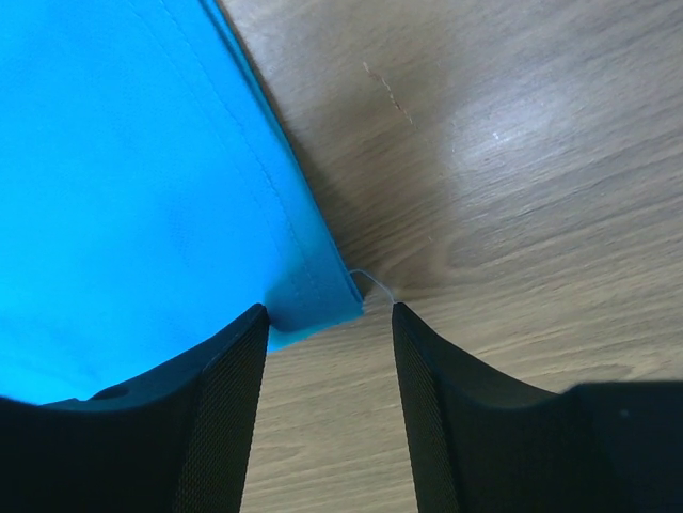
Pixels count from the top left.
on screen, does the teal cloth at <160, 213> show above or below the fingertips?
above
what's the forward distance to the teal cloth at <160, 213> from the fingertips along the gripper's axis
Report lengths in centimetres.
about 2.6 cm
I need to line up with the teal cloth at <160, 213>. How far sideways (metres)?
left 0.059 m
